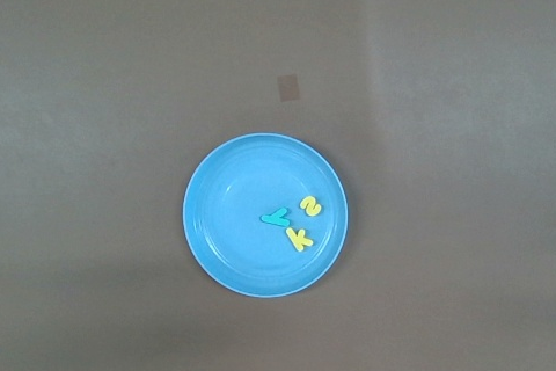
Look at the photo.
The depth of the blue plate is 56.2 centimetres.
Width-wise, the blue plate comes in at 19.9 centimetres.
